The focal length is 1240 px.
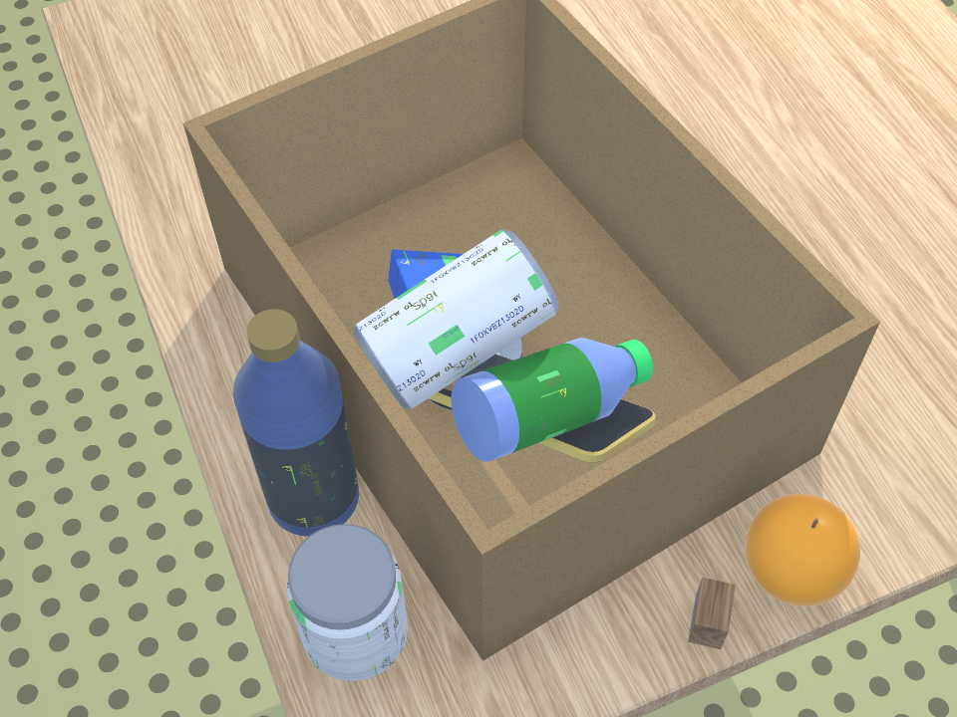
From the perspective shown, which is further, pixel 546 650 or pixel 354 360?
pixel 546 650

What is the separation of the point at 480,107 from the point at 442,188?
3.11 inches

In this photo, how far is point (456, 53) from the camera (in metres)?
0.979

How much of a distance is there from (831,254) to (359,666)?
523 millimetres

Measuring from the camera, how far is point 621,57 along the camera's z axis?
1.169m

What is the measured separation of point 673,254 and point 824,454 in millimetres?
190

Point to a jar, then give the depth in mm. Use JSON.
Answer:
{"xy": [348, 601], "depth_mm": 756}

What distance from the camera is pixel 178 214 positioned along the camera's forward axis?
1064mm

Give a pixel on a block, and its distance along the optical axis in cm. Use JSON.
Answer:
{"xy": [712, 613], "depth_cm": 82.5}

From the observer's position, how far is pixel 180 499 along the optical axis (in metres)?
1.762

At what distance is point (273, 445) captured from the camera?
2.582 feet

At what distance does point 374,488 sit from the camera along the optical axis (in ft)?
2.944

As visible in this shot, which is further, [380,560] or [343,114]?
[343,114]

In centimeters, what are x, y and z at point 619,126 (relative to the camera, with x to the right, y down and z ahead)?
(10.7, -17.6, 94.3)

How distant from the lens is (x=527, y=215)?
1058 mm

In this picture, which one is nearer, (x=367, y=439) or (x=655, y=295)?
(x=367, y=439)

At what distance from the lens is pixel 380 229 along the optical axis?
3.444 ft

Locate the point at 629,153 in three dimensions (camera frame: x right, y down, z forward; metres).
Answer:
(0.116, -0.157, 0.949)

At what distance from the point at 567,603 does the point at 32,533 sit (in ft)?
3.669
